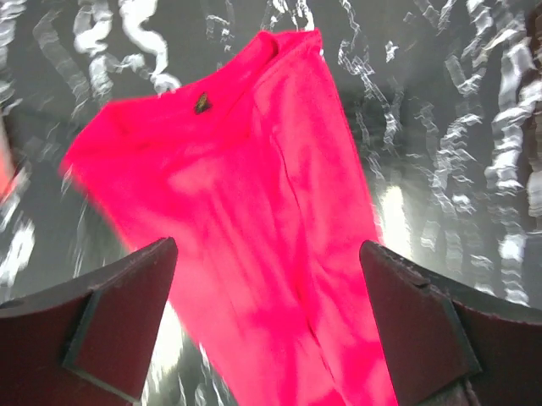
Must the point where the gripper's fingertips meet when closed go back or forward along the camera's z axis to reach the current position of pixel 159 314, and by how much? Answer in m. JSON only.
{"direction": "back", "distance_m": 0.021}

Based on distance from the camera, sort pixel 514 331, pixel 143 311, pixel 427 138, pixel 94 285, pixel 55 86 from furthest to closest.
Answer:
1. pixel 427 138
2. pixel 55 86
3. pixel 143 311
4. pixel 94 285
5. pixel 514 331

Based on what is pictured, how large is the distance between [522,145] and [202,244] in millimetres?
350

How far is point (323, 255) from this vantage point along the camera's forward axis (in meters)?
0.313

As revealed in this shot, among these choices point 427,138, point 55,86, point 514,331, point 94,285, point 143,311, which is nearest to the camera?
point 514,331

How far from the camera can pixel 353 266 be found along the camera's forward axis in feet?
1.050

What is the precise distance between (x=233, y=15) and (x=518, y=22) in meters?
0.290

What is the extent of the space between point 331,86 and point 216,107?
0.108m

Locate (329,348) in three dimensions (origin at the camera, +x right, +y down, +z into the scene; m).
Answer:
(0.055, 0.139, 0.320)

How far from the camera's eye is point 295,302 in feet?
1.041

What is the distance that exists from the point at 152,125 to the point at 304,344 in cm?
24.9

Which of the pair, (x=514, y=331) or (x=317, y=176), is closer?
(x=514, y=331)

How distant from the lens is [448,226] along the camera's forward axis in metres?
0.345

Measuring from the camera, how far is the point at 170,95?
0.285 m

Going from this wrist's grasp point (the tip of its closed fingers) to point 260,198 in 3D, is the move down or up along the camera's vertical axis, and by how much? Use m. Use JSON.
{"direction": "up", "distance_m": 0.026}

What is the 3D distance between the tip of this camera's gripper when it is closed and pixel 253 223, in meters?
0.158

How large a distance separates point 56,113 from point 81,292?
0.839 ft

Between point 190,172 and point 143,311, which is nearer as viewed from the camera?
point 143,311

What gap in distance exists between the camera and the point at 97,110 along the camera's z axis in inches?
11.02

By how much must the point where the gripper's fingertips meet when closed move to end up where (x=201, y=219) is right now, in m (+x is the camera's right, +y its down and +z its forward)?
(-0.063, -0.007, 0.152)

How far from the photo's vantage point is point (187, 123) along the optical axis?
0.289 meters

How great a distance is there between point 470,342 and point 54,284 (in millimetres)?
325

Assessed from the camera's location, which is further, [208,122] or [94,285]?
[208,122]

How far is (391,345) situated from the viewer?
0.113 meters

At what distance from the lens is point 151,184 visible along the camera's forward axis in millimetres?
291

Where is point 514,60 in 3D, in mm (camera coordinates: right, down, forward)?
(251, -151, 338)

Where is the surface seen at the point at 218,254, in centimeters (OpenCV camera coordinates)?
(-5.0, 4.4, 30.5)
